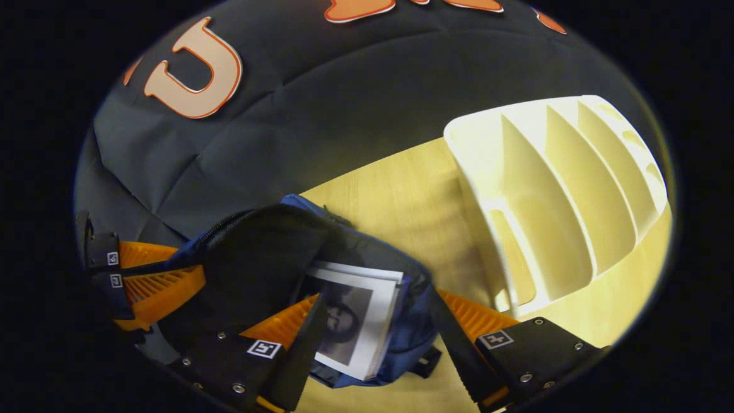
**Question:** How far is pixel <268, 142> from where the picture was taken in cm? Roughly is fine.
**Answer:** approximately 40 centimetres

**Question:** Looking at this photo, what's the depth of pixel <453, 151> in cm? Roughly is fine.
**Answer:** approximately 19 centimetres

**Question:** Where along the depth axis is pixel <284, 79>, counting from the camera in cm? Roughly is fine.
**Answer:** approximately 28 centimetres

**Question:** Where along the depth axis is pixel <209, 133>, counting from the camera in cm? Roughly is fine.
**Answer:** approximately 33 centimetres

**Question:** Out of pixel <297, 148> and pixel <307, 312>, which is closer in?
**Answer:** pixel <307, 312>

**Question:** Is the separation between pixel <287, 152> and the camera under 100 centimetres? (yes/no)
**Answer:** yes

